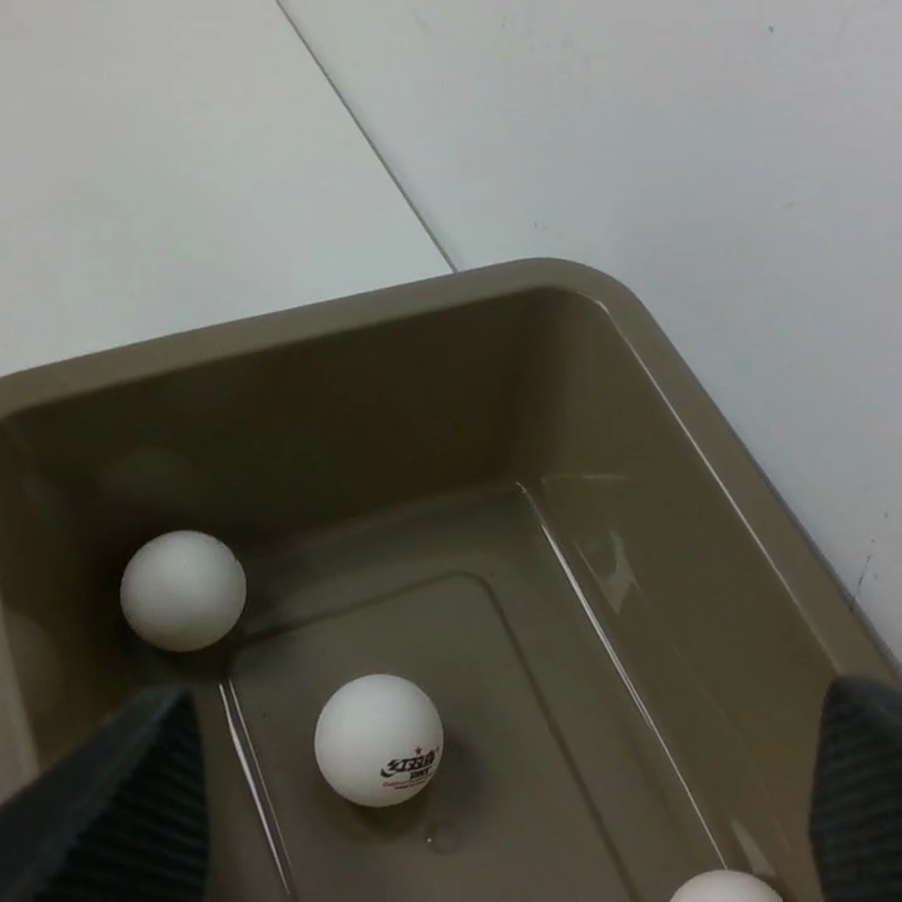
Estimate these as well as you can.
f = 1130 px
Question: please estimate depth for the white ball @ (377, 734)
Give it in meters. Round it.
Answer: The depth is 0.33 m.

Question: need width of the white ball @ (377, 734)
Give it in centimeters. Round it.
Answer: 4 cm or so.

